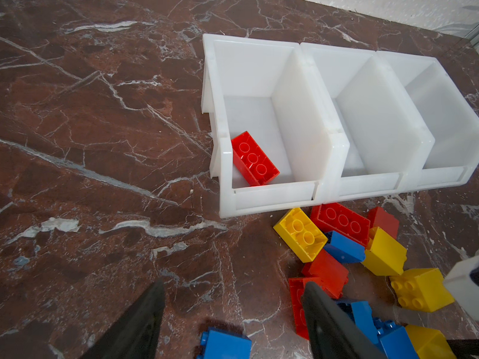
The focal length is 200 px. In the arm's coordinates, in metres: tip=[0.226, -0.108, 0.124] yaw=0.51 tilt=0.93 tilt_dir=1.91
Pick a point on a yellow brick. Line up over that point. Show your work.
Yellow brick: at (305, 238)
Spot straight below the gripper: (205, 288)
Error right in the picture ~ 0.106 m
Error up in the picture ~ 0.045 m
Picture right, in the arm's axes = (cos(yaw), sin(yaw)) = (cos(0.51), sin(0.51)) = (0.873, 0.488)
Picture up, in the arm's axes = (-sin(yaw), cos(yaw)) = (-0.488, 0.873)
Move = error right * picture right + error up * picture up = 0.106 * (0.873, 0.488) + 0.045 * (-0.488, 0.873) = (0.071, 0.091) m
Goal = tip + move = (0.226, -0.108) + (0.071, 0.091) = (0.297, -0.017) m
Length of the move = sqrt(0.071**2 + 0.091**2) = 0.115 m
Lined up to begin with (within 0.02 m)? 0.115 >= 0.02, so no
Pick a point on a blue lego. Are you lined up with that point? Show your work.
Blue lego: at (223, 344)
Spot straight below the gripper: (205, 288)
Error right in the picture ~ 0.016 m
Error up in the picture ~ -0.040 m
Picture right, in the arm's axes = (cos(yaw), sin(yaw)) = (cos(0.51), sin(0.51)) = (0.873, 0.488)
Picture up, in the arm's axes = (-sin(yaw), cos(yaw)) = (-0.488, 0.873)
Move = error right * picture right + error up * picture up = 0.016 * (0.873, 0.488) + (-0.040) * (-0.488, 0.873) = (0.033, -0.027) m
Goal = tip + move = (0.226, -0.108) + (0.033, -0.027) = (0.259, -0.135) m
Length of the move = sqrt(0.033**2 + (-0.027)**2) = 0.043 m
Lined up (within 0.02 m)? 0.043 >= 0.02, so no
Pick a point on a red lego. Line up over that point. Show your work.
Red lego: at (251, 161)
Spot straight below the gripper: (205, 288)
Error right in the picture ~ 0.047 m
Error up in the picture ~ 0.129 m
Picture right, in the arm's axes = (cos(yaw), sin(yaw)) = (cos(0.51), sin(0.51)) = (0.873, 0.488)
Picture up, in the arm's axes = (-sin(yaw), cos(yaw)) = (-0.488, 0.873)
Move = error right * picture right + error up * picture up = 0.047 * (0.873, 0.488) + 0.129 * (-0.488, 0.873) = (-0.022, 0.136) m
Goal = tip + move = (0.226, -0.108) + (-0.022, 0.136) = (0.204, 0.028) m
Length of the move = sqrt((-0.022)**2 + 0.136**2) = 0.138 m
Lined up to begin with (within 0.02 m)? 0.138 >= 0.02, so no
